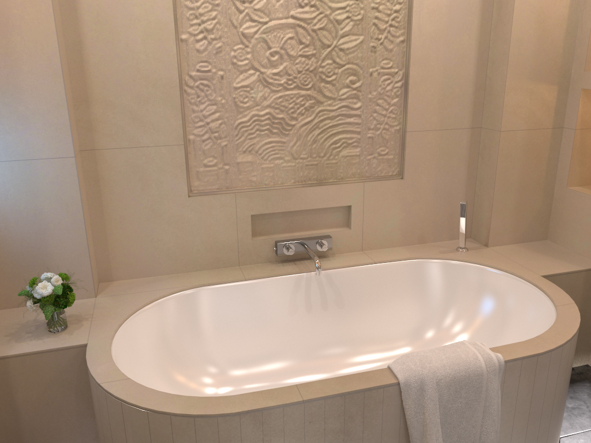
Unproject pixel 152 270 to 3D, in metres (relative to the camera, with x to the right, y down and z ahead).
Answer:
(-0.66, 0.23, 2.35)

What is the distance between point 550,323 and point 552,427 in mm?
387

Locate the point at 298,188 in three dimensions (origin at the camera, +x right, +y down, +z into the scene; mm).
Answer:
(15, -155, 2436)

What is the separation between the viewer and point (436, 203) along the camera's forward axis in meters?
2.67

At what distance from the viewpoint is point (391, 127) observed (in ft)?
8.21

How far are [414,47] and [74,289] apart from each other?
1.81 m

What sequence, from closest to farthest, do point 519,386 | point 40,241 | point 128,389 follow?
point 128,389, point 519,386, point 40,241

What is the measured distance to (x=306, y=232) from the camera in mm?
2542

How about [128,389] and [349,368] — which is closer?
[128,389]

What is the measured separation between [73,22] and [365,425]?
71.2 inches

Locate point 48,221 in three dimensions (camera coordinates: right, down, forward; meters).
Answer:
(-0.98, 0.00, 2.02)

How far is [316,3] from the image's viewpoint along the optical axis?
2.23 meters

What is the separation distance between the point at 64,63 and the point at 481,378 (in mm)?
1862

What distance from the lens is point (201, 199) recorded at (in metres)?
2.32

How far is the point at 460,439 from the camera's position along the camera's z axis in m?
1.67

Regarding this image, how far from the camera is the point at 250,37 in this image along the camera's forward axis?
2.20m

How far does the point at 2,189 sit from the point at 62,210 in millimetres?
222

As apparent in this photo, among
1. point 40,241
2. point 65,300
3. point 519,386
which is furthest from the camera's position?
point 40,241

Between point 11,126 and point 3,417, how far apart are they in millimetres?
1046

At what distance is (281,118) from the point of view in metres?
2.34

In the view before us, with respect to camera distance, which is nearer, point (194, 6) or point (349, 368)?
point (194, 6)

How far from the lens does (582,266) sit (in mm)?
2403

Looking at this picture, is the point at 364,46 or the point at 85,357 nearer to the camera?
the point at 85,357
